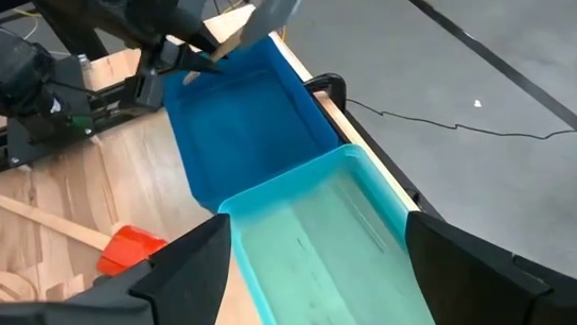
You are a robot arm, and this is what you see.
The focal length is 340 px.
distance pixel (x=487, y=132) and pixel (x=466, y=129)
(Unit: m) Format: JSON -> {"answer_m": 0.09}
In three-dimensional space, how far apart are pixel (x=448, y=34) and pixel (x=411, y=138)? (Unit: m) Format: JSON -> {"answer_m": 0.78}
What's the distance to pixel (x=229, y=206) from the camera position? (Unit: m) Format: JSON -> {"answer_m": 0.39}
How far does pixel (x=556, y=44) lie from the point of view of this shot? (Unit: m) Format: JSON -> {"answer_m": 1.76}
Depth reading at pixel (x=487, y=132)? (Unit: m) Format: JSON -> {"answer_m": 1.49}
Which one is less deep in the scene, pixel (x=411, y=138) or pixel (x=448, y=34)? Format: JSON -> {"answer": "pixel (x=411, y=138)"}
